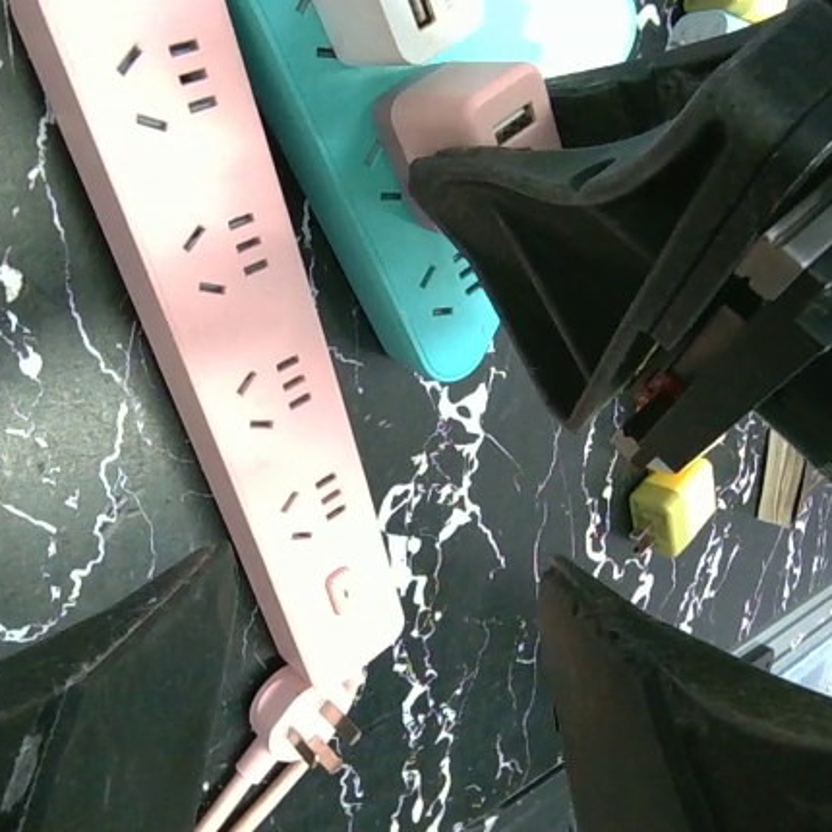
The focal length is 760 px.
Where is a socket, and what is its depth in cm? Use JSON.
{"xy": [146, 84], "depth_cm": 17.5}
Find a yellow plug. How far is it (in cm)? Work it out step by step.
Position in the image: (674, 504)
Edge pixels: (633, 525), (714, 499)
Span in the image = sqrt((714 - 633)^2 + (525 - 499)^2) = 85 px
True span ≈ 4.9 cm
Distance from the camera = focal length * true span / span in the image = 760 * 4.9 / 85 = 43.8 cm
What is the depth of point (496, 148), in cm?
17.1
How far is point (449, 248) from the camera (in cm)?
24.0
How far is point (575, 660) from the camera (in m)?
0.118
